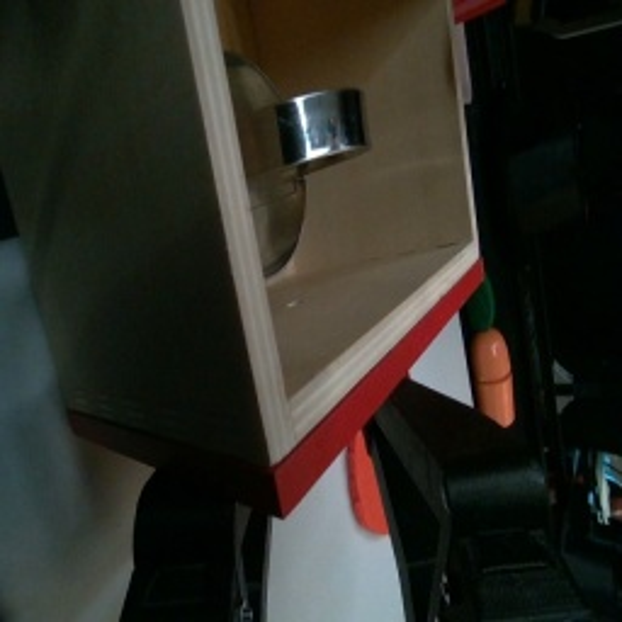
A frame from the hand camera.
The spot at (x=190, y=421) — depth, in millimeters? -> It's 65 millimeters away.
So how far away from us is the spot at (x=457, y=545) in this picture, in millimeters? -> Looks like 71 millimeters.
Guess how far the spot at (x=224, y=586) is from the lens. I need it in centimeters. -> Somewhere near 6.7 centimeters.
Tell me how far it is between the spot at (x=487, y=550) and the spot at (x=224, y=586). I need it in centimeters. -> My estimate is 4.8 centimeters.
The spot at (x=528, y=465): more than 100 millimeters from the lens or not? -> No.
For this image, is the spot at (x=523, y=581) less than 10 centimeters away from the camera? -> Yes.
